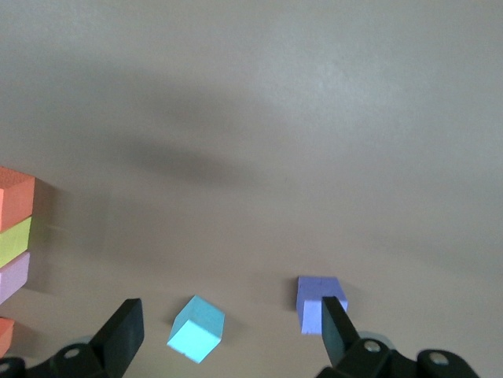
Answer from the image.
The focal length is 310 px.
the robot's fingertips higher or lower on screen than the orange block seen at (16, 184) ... Lower
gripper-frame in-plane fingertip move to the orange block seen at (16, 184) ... 0.306 metres left / 0.039 metres up
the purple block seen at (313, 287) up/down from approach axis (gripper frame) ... 0.121 metres down
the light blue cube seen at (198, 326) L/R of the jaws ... Left
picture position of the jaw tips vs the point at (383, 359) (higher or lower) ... Higher
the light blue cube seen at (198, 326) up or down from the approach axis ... Down
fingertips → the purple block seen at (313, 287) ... 0.325 metres
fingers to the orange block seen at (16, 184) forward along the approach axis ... 0.252 metres
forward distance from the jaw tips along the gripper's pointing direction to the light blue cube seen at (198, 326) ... 0.267 metres
